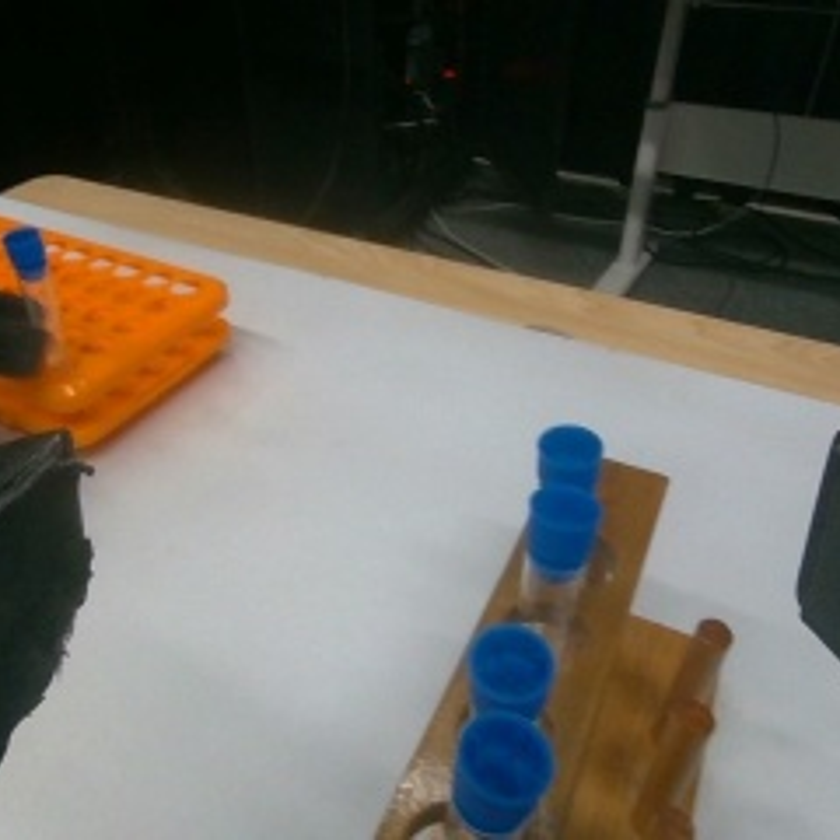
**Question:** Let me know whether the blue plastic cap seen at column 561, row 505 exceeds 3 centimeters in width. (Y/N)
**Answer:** N.

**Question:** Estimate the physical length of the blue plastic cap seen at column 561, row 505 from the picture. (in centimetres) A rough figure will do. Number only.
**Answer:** 2

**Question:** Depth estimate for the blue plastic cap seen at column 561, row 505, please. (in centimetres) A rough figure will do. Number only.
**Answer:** 18

